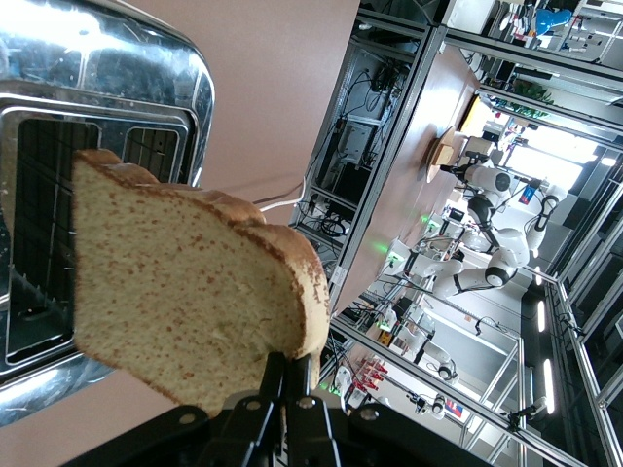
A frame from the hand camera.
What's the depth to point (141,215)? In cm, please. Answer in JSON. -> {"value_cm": 16.4}
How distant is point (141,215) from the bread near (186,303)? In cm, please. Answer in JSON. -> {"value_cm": 4.3}
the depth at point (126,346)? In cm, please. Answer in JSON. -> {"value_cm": 18.8}
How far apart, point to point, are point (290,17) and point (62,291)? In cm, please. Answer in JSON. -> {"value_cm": 47.9}
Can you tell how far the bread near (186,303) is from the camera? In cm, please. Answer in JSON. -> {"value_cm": 16.2}
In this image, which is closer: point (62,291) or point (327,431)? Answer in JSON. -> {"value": "point (327,431)"}
